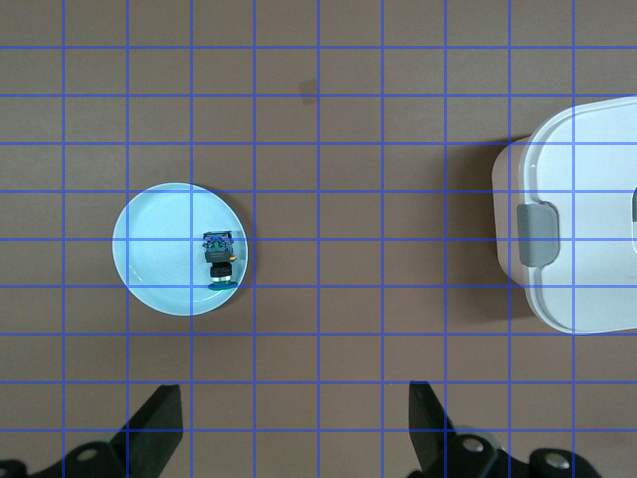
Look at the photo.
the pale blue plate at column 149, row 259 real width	7.3 inches
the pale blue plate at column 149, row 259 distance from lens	21.3 inches
